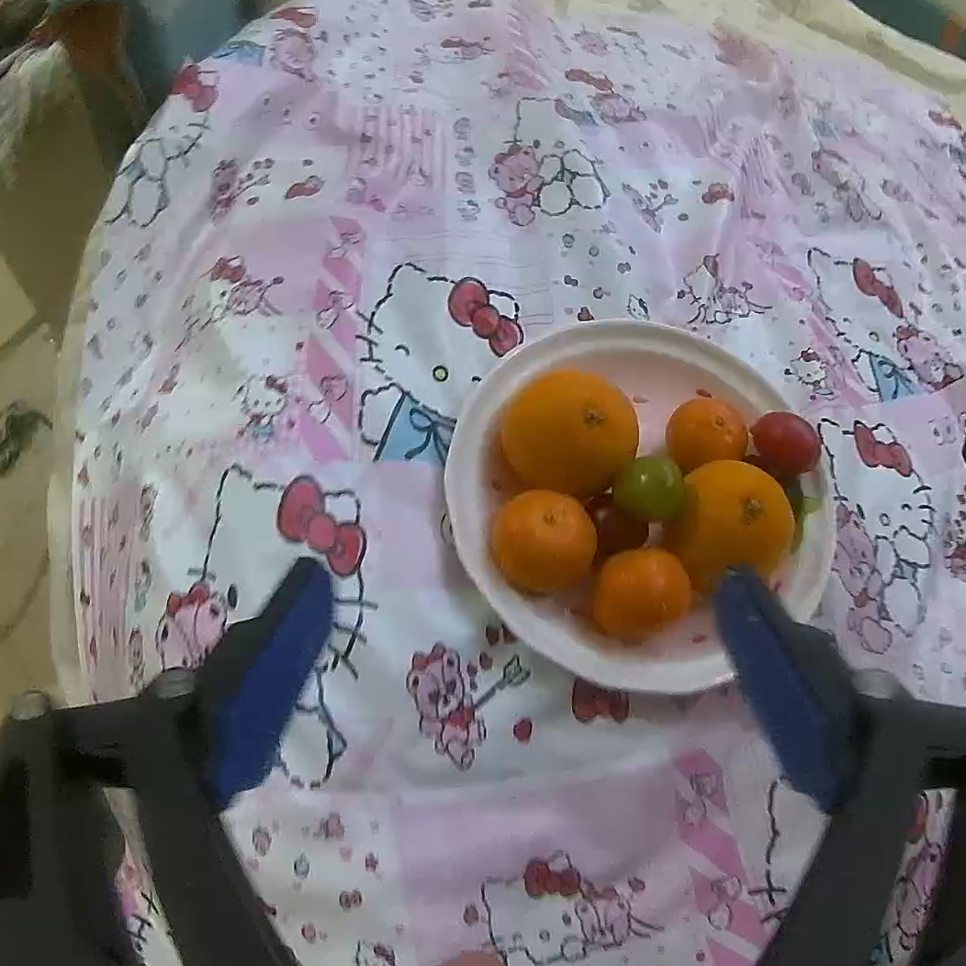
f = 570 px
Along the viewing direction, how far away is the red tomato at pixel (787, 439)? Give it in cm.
26.6 cm
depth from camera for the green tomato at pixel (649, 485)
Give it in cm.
23.6 cm
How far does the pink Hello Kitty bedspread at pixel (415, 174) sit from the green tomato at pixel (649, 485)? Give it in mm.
283 mm
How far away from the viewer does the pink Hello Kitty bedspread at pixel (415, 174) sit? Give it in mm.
379 mm
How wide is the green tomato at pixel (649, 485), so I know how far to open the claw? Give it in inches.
1.2 in
